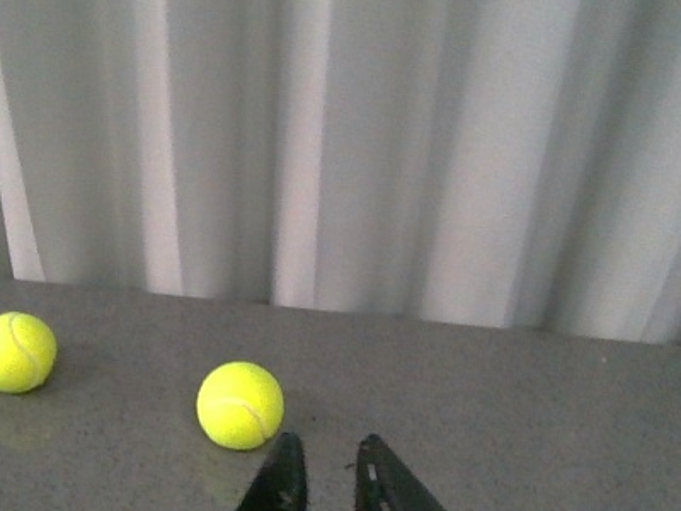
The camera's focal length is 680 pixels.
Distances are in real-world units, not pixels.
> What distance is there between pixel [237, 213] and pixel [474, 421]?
30.9 cm
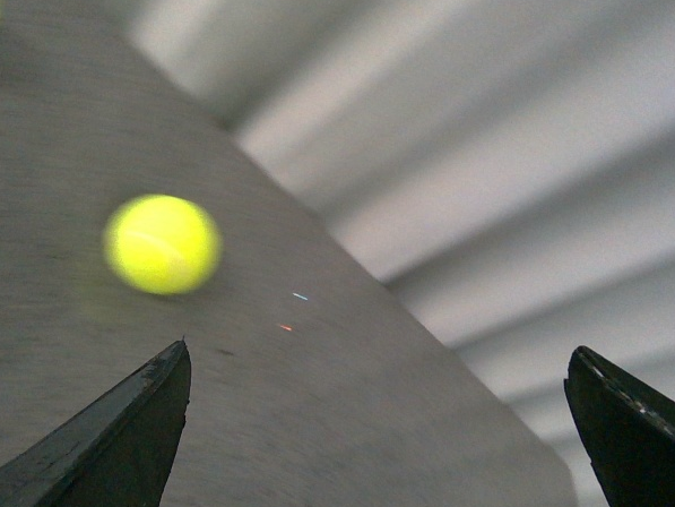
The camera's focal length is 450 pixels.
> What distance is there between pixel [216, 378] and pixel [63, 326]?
11.7 cm
